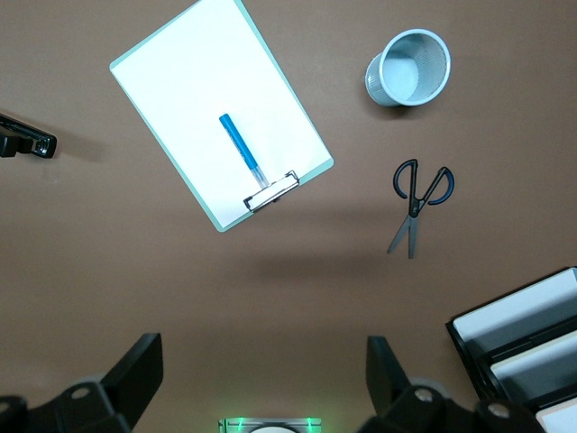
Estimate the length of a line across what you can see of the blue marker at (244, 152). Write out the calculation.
Actual size ≈ 12.7 cm
Edge pixels: (223, 116), (265, 187)
Apparent size = √((265 − 223)² + (187 − 116)²) = 82 px
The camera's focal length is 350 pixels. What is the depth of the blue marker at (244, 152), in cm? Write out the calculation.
Depth = focal length × actual size ÷ apparent size = 350 × 12.7 ÷ 82 = 54.2 cm
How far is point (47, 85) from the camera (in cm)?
53.6
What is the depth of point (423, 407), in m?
0.099
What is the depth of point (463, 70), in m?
0.526
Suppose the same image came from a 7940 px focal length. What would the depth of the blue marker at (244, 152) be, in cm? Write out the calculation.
Depth = focal length × actual size ÷ apparent size = 7940 × 12.7 ÷ 82 = 1229.7 cm
